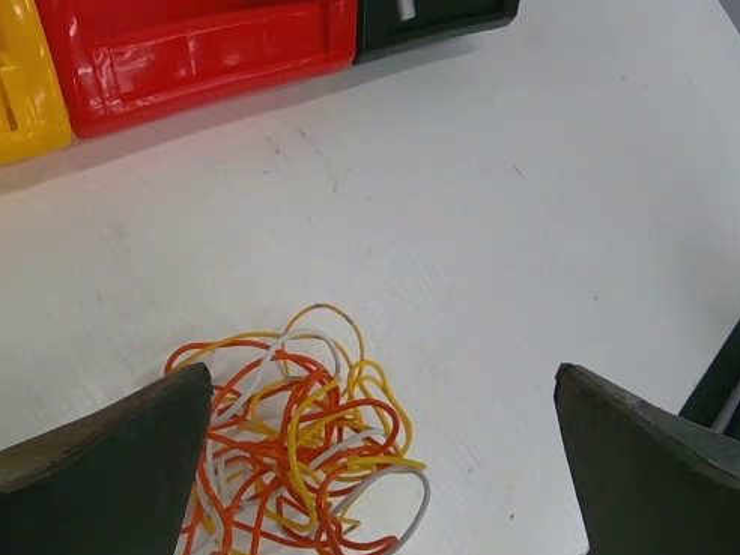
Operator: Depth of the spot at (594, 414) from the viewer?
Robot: About 4.7 inches.
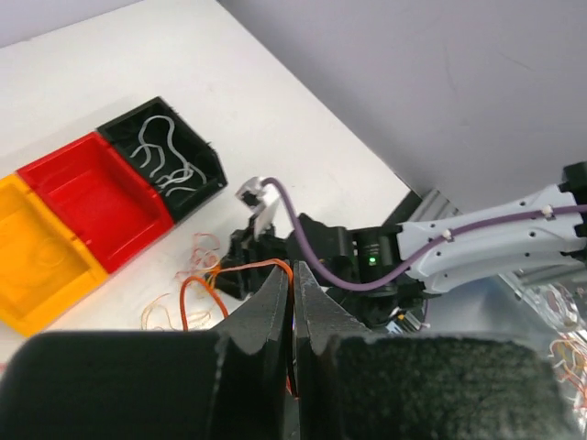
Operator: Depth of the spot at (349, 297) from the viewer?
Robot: About 25.3 inches.
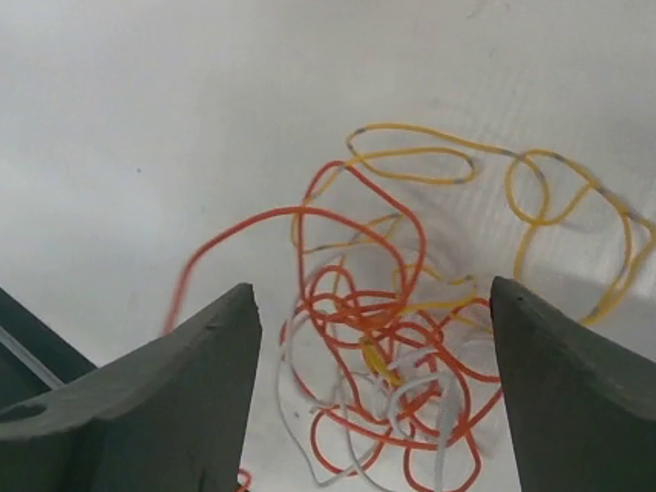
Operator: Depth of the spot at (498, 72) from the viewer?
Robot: About 7.8 inches.
